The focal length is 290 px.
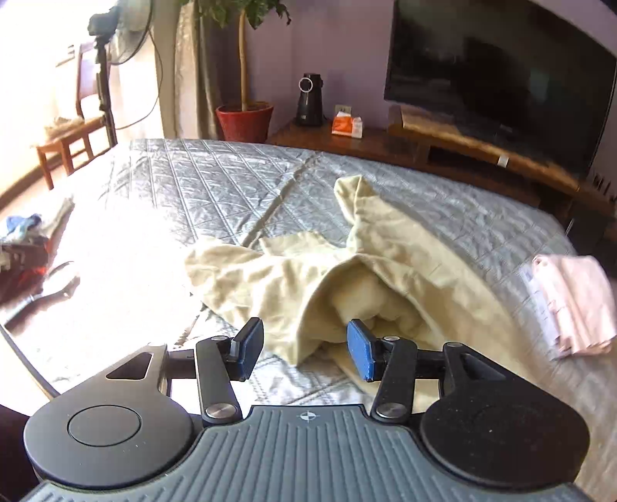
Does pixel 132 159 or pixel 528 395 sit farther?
pixel 132 159

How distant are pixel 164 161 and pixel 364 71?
1.106 meters

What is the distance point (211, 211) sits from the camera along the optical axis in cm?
44.3

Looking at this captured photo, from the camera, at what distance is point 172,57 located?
1068 mm

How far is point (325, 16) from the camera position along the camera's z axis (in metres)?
1.024

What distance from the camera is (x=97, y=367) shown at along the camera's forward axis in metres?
0.221

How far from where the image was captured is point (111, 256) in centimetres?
33.5

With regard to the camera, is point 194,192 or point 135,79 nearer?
point 194,192

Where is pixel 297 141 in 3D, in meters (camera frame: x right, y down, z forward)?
(-0.044, -0.480, 1.106)

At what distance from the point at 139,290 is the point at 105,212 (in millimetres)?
214

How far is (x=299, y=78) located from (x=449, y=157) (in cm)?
83.3

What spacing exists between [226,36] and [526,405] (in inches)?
66.56

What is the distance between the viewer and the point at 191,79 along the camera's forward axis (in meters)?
1.145

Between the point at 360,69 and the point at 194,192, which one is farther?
the point at 360,69

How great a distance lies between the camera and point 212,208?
0.448 metres

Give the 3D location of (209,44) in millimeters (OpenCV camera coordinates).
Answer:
(-505, -1104, 1114)

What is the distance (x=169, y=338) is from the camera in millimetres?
268

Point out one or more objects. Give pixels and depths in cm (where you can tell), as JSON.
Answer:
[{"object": "dark TV", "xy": [497, 73], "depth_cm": 78.0}, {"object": "pale yellow-green garment", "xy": [292, 278]}, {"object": "quilted silver-grey bedcover", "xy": [216, 181], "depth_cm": 51.5}]
